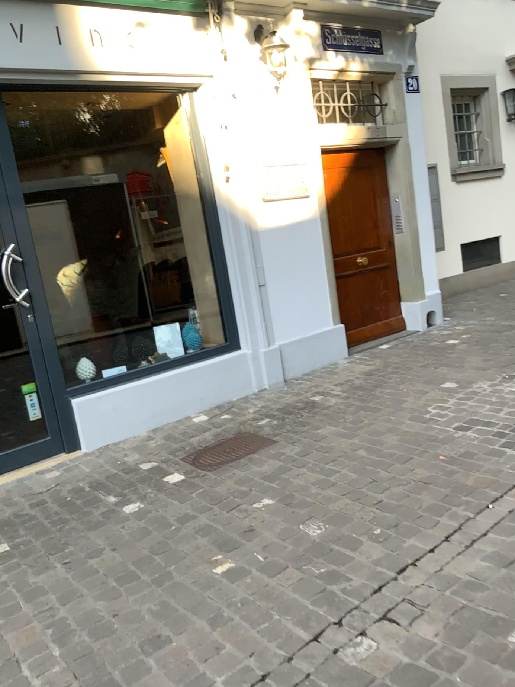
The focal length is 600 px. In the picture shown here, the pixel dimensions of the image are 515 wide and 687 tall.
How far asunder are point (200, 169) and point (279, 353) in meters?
1.60

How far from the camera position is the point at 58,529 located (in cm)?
286

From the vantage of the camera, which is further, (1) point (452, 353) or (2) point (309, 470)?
(1) point (452, 353)

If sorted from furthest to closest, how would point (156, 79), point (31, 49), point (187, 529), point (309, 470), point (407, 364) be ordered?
1. point (407, 364)
2. point (156, 79)
3. point (31, 49)
4. point (309, 470)
5. point (187, 529)

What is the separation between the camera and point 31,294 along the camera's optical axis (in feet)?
12.4

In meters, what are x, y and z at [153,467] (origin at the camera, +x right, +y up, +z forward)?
(-0.60, -0.72, 3.46)

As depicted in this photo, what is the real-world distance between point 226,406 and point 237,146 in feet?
6.44

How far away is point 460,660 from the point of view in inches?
66.1

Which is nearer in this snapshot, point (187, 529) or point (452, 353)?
point (187, 529)

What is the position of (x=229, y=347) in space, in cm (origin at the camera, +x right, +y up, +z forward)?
(-23, -3, 475)

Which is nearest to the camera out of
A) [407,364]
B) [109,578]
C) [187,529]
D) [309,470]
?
[109,578]

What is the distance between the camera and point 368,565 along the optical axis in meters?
2.21

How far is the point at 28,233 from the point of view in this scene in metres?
3.84

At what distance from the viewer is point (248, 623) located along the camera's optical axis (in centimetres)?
200

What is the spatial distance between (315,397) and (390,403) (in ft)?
1.93

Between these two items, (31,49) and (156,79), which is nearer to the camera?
(31,49)

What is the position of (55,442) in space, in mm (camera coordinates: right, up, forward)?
(-1359, -668, 4026)

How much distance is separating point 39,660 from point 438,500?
1.66m

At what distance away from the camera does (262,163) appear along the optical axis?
464 centimetres

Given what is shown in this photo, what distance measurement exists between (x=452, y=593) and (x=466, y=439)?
4.22 ft

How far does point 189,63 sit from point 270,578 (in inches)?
139

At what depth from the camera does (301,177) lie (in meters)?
4.90

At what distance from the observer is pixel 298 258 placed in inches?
194
